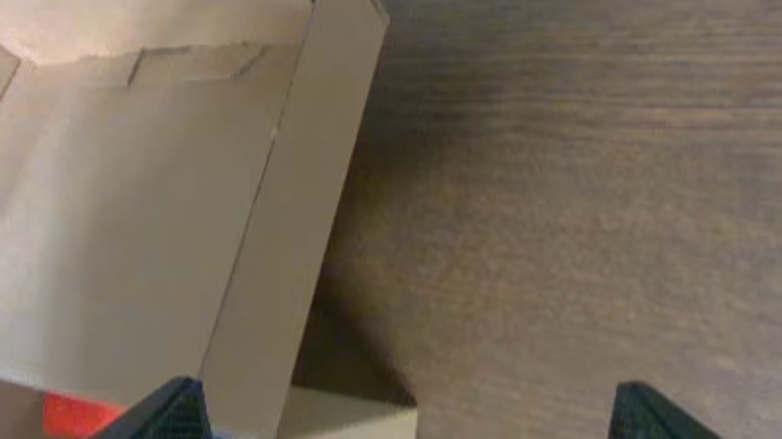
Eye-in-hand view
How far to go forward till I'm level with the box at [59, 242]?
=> It's 12.3 centimeters.
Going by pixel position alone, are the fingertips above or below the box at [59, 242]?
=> In the picture, the fingertips are below the box at [59, 242].
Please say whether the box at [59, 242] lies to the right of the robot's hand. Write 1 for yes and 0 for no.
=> 0
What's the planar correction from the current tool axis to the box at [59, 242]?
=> Go 12.7 centimeters to the left and 4.5 centimeters down.
